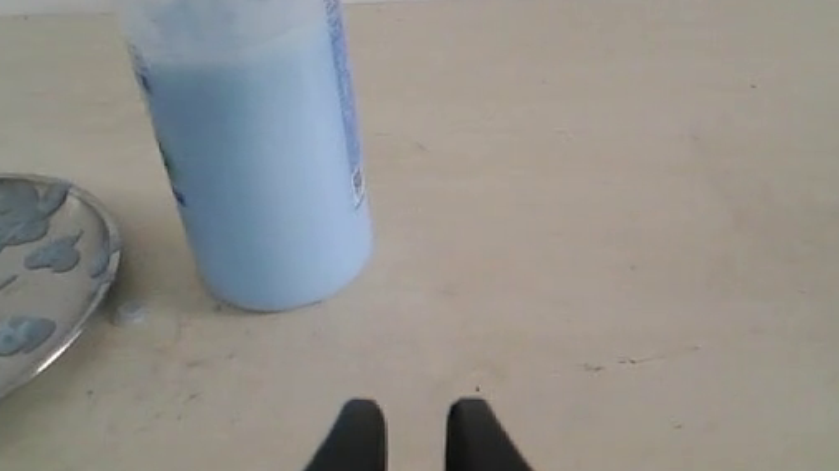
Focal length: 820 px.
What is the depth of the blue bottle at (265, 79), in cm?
32.6
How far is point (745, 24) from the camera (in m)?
0.586
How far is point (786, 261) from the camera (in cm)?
38.5
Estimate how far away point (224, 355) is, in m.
0.366
